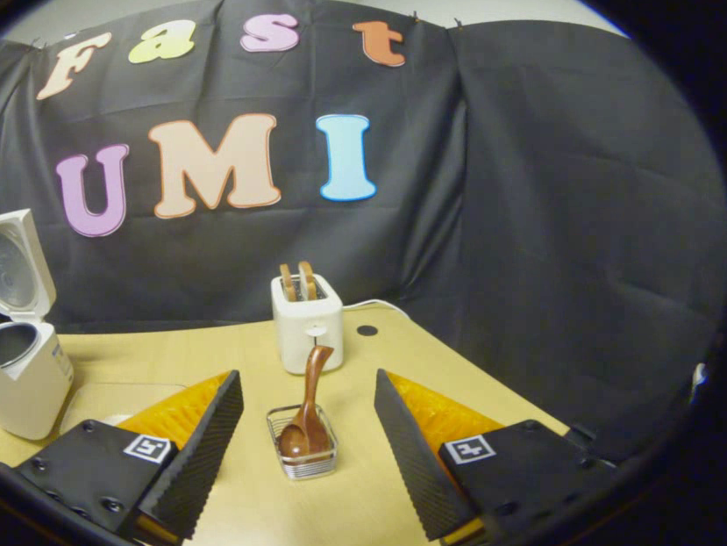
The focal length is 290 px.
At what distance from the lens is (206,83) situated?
541 millimetres

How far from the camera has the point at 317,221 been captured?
804 mm

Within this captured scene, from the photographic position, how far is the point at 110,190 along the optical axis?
1.688 ft

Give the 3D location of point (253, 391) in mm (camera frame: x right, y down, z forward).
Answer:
(-195, 253, 450)

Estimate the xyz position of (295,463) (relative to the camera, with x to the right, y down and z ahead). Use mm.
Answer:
(-65, 254, 249)

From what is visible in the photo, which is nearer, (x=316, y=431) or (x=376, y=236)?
(x=316, y=431)

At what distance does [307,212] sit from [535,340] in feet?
2.851

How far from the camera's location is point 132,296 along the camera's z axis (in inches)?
24.74

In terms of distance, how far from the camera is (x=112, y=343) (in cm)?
48.8

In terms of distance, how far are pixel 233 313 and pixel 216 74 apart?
2.818ft

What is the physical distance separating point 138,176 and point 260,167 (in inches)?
14.33

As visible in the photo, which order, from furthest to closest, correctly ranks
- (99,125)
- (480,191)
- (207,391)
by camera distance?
(480,191) > (99,125) > (207,391)

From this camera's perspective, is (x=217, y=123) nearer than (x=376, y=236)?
Yes

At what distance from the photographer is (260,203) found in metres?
0.727

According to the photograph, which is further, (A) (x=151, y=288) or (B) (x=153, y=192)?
(A) (x=151, y=288)

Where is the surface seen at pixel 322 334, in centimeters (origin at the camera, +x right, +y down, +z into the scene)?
(-7.0, 12.3, 48.3)

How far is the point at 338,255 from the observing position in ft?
2.737

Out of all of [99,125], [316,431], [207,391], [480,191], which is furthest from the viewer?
[480,191]

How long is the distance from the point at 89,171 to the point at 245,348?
0.749 meters

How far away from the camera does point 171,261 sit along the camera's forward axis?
26.04 inches

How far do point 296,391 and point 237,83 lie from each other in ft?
3.027

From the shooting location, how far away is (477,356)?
97.4 centimetres

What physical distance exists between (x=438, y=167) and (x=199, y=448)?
1015mm
